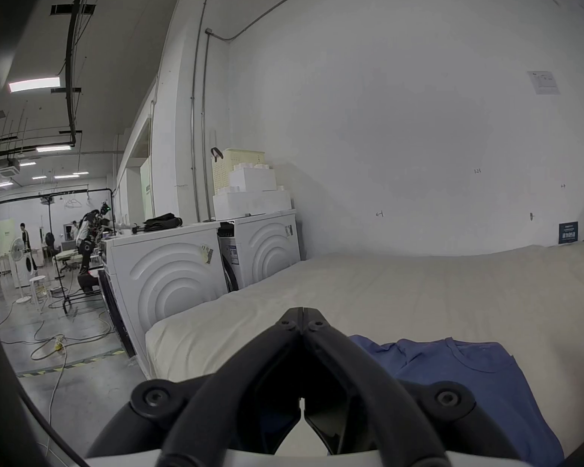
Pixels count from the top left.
the point at x=285, y=130/the point at x=144, y=258 farther from lens: the point at x=285, y=130
3D distance between the point at x=158, y=304 and the point at x=282, y=187: 117.7 centimeters
deeper of the point at x=282, y=187 and the point at x=158, y=304: the point at x=282, y=187
depth reading for the point at x=165, y=363: 47.6 centimeters
measured depth of the point at x=361, y=198: 133.7 centimeters
the point at x=148, y=312 distance from viewpoint: 72.7 centimeters
real distance the point at x=361, y=198 to the point at x=285, y=130: 86.7 centimeters
